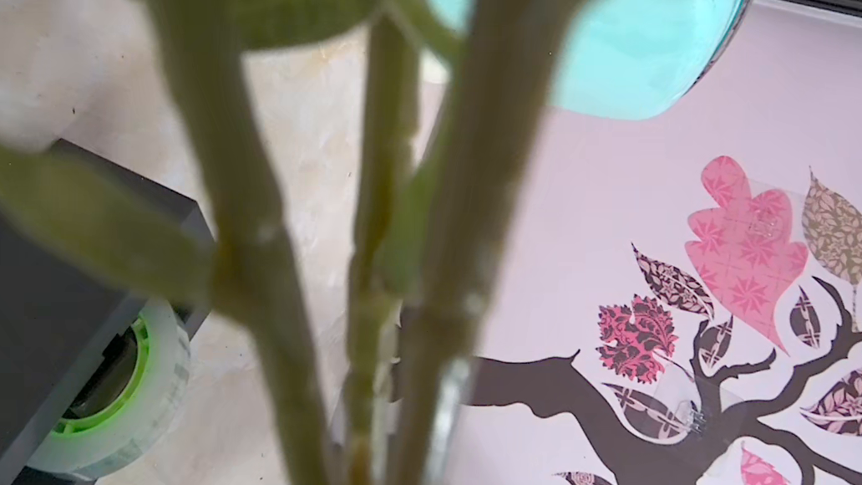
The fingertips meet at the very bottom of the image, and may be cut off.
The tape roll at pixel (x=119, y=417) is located 8 centimeters from the end effector's fingertips.
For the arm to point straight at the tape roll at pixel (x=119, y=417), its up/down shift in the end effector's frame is 3 centimeters down.
